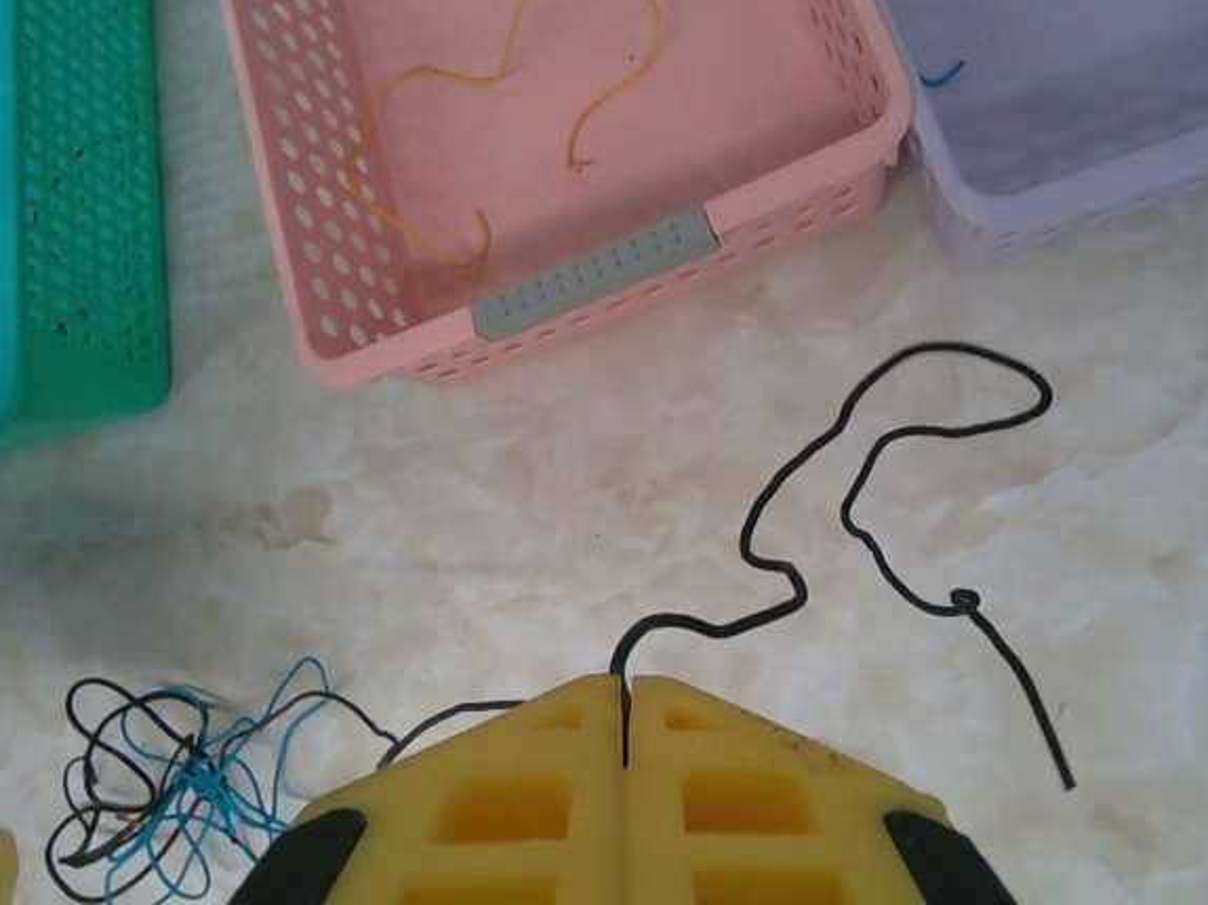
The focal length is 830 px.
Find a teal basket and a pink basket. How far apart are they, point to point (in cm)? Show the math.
Teal basket: at (59, 306), depth ≈ 32.8 cm
Pink basket: at (756, 142), depth ≈ 32.4 cm
Offset in the image plane ≈ 28.5 cm
Depth offset = 32.8 - 32.4 = 0.4 cm
Distance = sqrt(offset in the image plane^2 + depth offset^2) = sqrt(28.5^2 + 0.4^2) = 28.5 cm
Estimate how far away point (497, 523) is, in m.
0.337
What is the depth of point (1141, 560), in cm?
26.7
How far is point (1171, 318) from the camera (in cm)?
27.6
